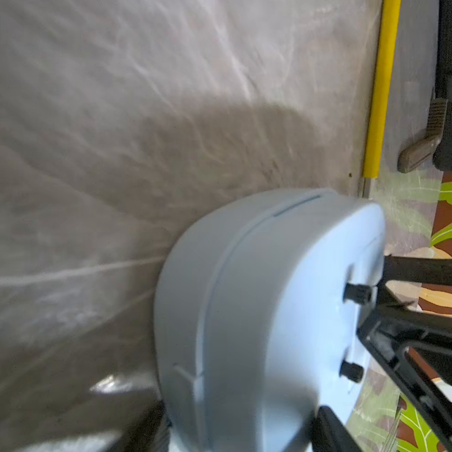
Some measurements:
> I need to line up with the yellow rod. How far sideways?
Should be 86 mm to the right.
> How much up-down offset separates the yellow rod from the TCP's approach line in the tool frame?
Go 92 mm up.
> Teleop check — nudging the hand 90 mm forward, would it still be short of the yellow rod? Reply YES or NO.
YES
